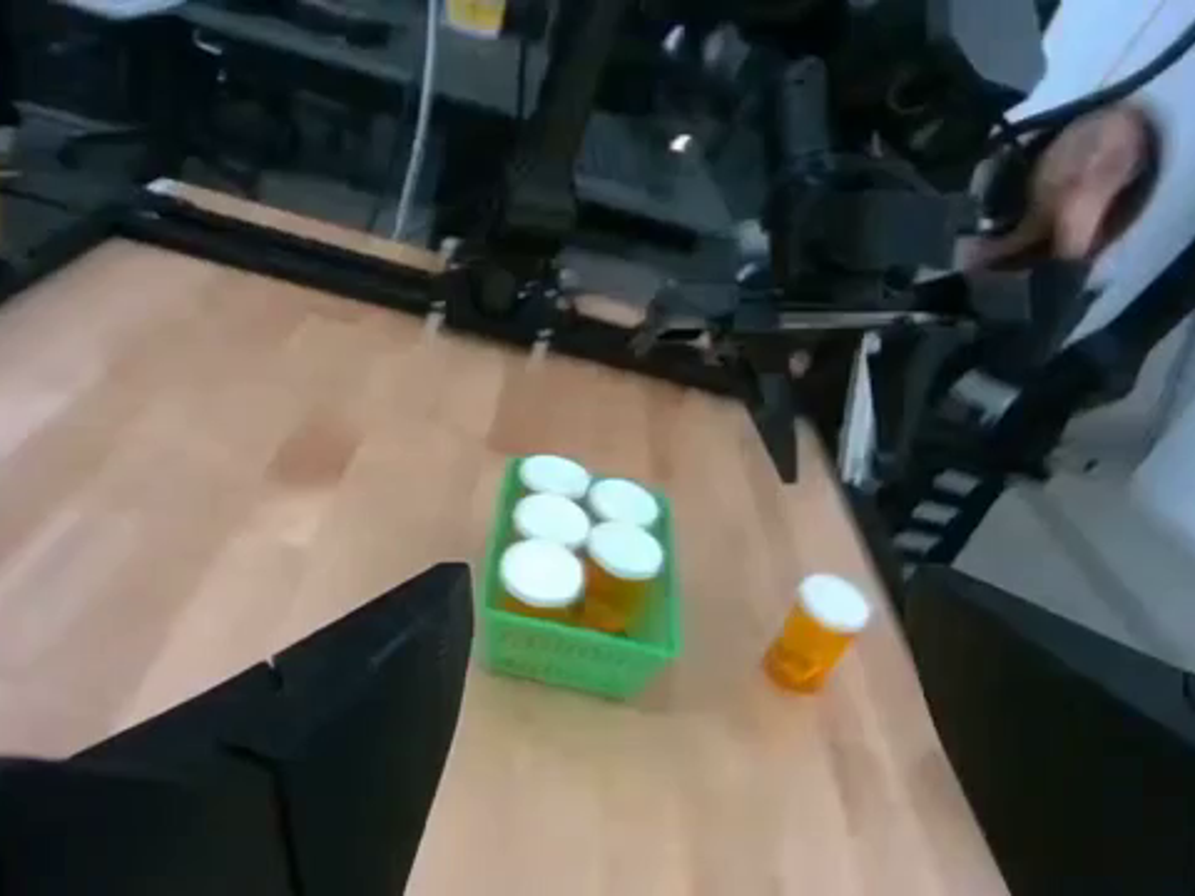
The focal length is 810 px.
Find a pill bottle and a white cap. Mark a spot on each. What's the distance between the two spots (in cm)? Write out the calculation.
Pill bottle: at (626, 558), depth ~ 46.8 cm
White cap: at (837, 606), depth ~ 49.6 cm
Offset in the image plane ~ 13.6 cm
Depth offset = 49.6 - 46.8 = 2.8 cm
Straight-line distance = sqrt(offset in the image plane**2 + depth offset**2) = sqrt(13.6**2 + 2.8**2) = 13.9 cm
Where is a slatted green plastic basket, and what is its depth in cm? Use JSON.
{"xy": [561, 655], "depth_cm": 45.2}
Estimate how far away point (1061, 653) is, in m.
0.074
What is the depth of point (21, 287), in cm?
63.4
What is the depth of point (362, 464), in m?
0.584
